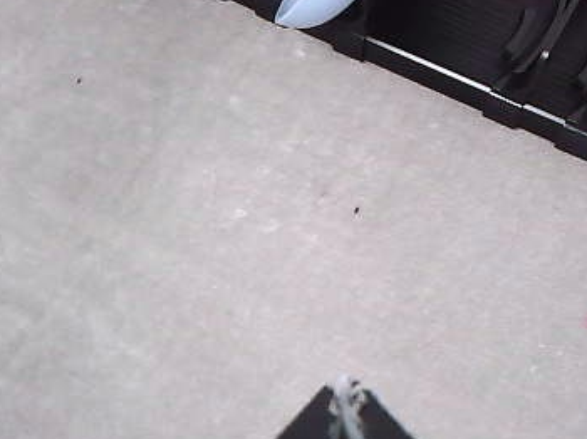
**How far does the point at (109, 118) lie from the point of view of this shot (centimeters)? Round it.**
53 cm or so.

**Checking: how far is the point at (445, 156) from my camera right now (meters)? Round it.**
Depth: 0.49 m.

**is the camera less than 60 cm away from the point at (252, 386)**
Yes.

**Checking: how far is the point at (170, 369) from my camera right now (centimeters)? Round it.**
That's 46 cm.

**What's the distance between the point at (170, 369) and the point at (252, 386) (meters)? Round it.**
Close to 0.05 m.

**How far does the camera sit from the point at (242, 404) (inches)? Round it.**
Depth: 18 in.

